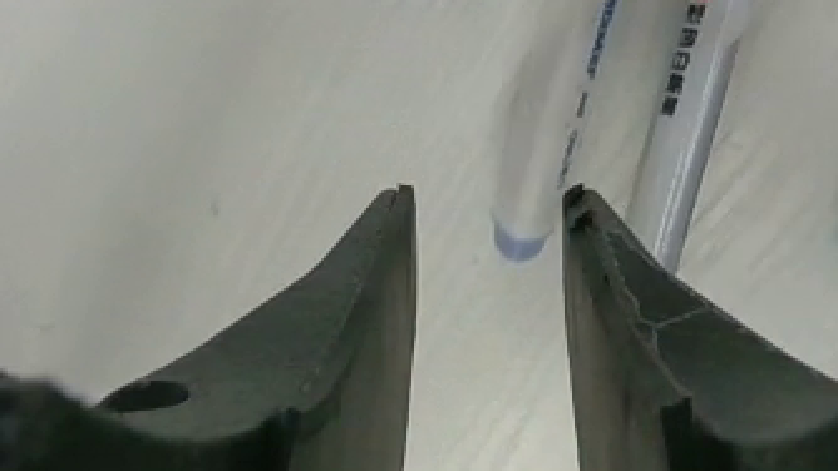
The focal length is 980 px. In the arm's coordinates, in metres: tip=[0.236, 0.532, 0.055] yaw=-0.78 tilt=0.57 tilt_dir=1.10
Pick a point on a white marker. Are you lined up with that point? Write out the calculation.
White marker: pixel (548, 111)
Spot straight below the gripper: (525, 121)
Gap right in the picture: about 0.004 m
Gap up in the picture: about 0.003 m
Picture right, in the arm's axes = (cos(yaw), sin(yaw)) = (cos(-0.78), sin(-0.78)) = (0.711, -0.703)
Picture up, in the arm's axes = (-sin(yaw), cos(yaw)) = (0.703, 0.711)
Move = gap right * picture right + gap up * picture up = 0.004 * (0.711, -0.703) + 0.003 * (0.703, 0.711) = (0.005, -0.001) m
Goal = tip + move = (0.236, 0.532) + (0.005, -0.001) = (0.241, 0.531) m
Distance to move = sqrt(0.005^2 + (-0.001)^2) = 0.005 m
Lined up (within 0.02 m)? 0.005 < 0.02, so yes
